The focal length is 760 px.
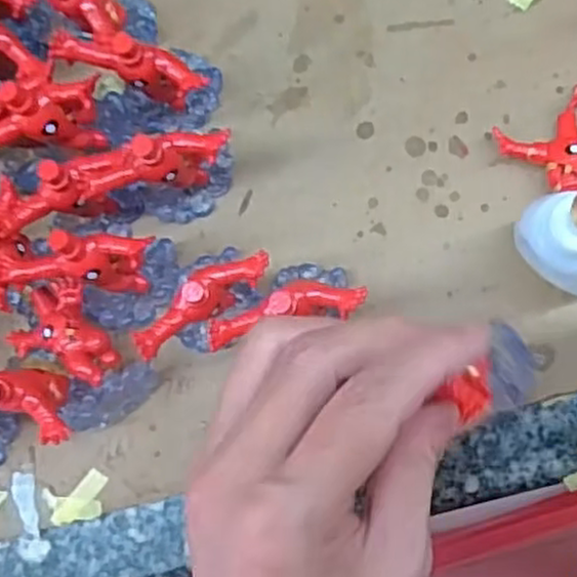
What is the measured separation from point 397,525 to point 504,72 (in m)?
0.17

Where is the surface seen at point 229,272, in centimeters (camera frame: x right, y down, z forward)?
(-1.9, -0.5, 25.7)

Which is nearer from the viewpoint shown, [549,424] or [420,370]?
[420,370]

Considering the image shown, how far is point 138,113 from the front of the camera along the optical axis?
307 mm

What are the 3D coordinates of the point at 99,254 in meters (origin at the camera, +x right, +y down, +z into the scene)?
(-0.062, -0.011, 0.263)

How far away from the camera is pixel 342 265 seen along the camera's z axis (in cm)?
28.2

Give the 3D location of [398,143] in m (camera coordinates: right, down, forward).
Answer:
(0.041, -0.053, 0.284)

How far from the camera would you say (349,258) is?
282 mm

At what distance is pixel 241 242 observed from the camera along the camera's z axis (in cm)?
29.4

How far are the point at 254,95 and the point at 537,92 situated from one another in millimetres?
106

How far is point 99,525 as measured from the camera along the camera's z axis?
0.30 metres

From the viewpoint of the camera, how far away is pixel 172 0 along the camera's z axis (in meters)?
0.32

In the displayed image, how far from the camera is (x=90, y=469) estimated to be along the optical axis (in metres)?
0.30

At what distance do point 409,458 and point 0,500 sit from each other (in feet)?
0.58

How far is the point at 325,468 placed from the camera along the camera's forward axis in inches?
7.02

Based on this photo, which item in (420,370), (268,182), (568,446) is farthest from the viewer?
(268,182)

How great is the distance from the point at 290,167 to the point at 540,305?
0.350ft

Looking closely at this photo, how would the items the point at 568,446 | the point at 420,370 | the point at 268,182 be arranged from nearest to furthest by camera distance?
the point at 420,370 → the point at 568,446 → the point at 268,182

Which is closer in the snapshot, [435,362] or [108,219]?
[435,362]

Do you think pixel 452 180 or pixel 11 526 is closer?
pixel 452 180

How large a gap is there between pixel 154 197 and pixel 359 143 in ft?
0.26

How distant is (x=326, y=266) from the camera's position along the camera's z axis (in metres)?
0.28
